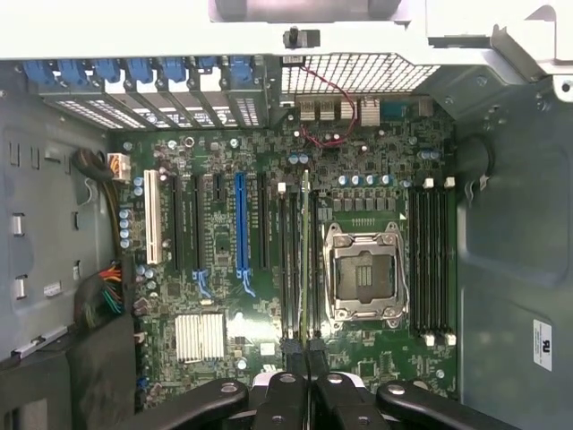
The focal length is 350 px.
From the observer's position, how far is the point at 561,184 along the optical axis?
20.4 centimetres

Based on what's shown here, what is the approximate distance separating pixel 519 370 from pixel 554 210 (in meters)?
0.12

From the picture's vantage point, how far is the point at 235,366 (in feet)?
1.10

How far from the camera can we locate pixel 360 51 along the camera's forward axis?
0.607 ft

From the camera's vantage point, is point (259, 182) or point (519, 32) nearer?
point (519, 32)

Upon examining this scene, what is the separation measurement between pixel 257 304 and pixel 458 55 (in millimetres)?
255

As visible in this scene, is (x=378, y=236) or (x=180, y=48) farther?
(x=378, y=236)

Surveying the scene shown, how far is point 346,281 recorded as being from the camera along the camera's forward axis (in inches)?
13.22

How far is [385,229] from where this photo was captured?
1.105 ft

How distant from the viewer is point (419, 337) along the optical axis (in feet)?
1.10

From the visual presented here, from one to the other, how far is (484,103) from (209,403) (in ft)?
0.84

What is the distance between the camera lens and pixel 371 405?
0.279ft

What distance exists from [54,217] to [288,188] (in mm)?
187

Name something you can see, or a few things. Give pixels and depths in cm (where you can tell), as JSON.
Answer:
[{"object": "ram", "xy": [304, 260]}, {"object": "CPU socket", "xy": [363, 272], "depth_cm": 33.6}]

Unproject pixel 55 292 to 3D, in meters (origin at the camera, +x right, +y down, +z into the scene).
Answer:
(-0.162, 0.052, 0.246)

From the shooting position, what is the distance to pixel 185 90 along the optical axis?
22.7 cm

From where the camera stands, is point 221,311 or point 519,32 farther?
point 221,311

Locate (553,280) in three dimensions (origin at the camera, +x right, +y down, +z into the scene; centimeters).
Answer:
(16.6, 3.8, 21.6)
